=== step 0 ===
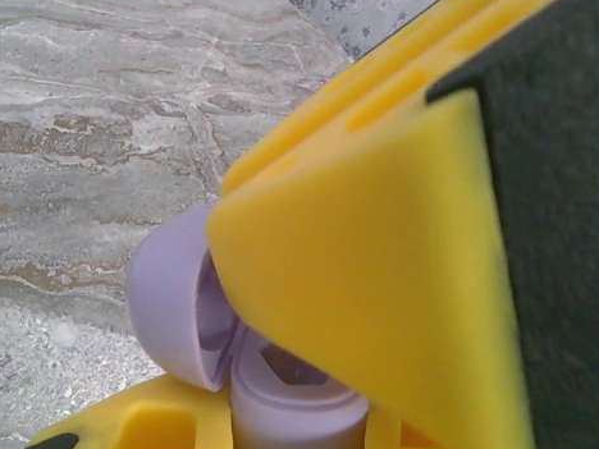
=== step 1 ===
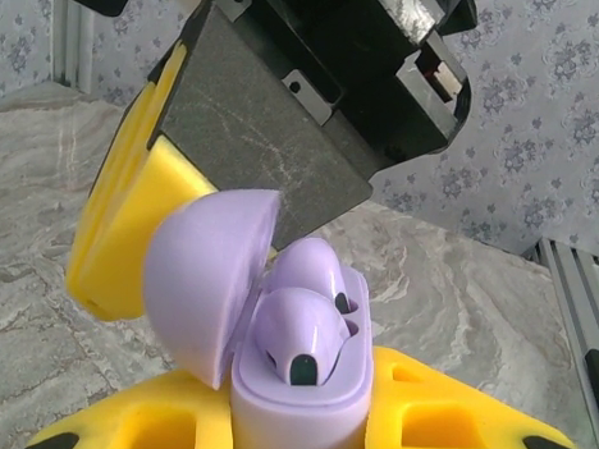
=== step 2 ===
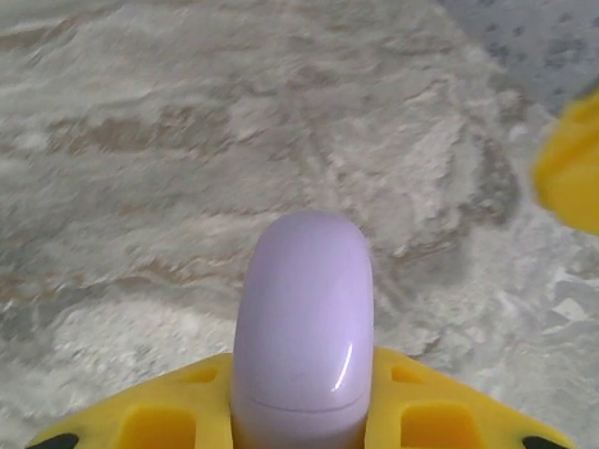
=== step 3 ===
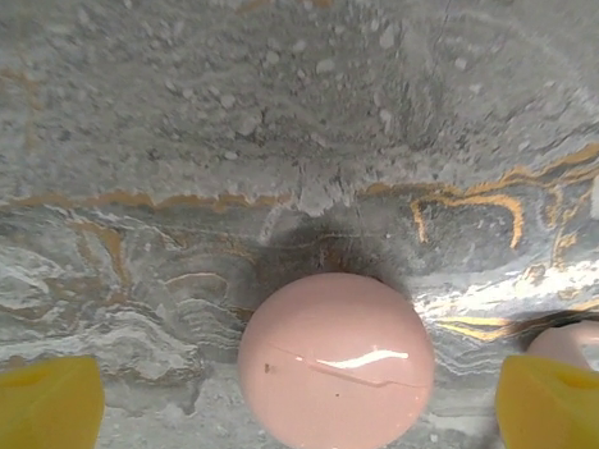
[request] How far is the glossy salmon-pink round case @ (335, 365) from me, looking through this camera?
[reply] Roughly 0.119 m from the viewpoint.
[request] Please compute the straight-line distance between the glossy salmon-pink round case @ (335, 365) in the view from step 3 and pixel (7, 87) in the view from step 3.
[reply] My estimate is 0.103 m.
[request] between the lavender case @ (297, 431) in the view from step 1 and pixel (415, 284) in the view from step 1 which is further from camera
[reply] It would be pixel (415, 284) in the view from step 1.
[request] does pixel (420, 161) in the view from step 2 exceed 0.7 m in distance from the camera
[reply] no
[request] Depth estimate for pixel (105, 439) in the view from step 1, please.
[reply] Close to 0.063 m.
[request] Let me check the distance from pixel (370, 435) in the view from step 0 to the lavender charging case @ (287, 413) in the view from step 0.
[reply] About 0.011 m, straight-line.
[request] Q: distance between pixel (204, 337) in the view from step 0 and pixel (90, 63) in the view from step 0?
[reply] Looks like 0.344 m.
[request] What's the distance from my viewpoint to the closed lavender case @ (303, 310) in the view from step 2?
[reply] Roughly 0.068 m.
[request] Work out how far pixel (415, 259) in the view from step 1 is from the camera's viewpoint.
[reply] Looks like 0.570 m.
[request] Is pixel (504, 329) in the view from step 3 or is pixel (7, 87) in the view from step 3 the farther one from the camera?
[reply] The more distant is pixel (504, 329) in the view from step 3.
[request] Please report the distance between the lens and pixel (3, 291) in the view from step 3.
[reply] Pixel (3, 291) in the view from step 3 sits about 0.136 m away.
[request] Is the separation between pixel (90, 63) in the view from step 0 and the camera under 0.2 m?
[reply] no
